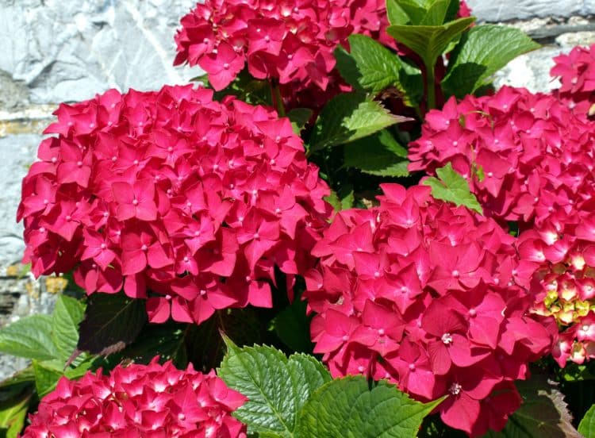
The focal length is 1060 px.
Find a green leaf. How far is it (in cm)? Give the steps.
Position in the image: (362, 411)
Opposite edges: (300, 413), (441, 401)
Span in pixels = sqrt((441 - 300)^2 + (413 - 401)^2) = 142 px
True span ≈ 7.2 cm
Distance = focal length * true span / span in pixels = 1060 * 7.2 / 142 = 53.7 cm
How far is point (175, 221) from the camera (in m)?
0.603
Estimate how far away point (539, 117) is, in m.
0.721
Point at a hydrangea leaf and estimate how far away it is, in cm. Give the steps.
Position in the image: (270, 386)
Opposite edges: (221, 363), (305, 402)
Span in pixels = sqrt((305 - 221)^2 + (402 - 363)^2) = 93 px
True span ≈ 5.2 cm
Distance = focal length * true span / span in pixels = 1060 * 5.2 / 93 = 59.3 cm
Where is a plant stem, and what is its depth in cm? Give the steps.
Position in the image: (430, 87)
Opposite edges: (429, 65), (431, 109)
Span in pixels = sqrt((431 - 429)^2 + (109 - 65)^2) = 44 px
True span ≈ 3.3 cm
Distance = focal length * true span / span in pixels = 1060 * 3.3 / 44 = 79.5 cm
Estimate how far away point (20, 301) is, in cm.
92.1
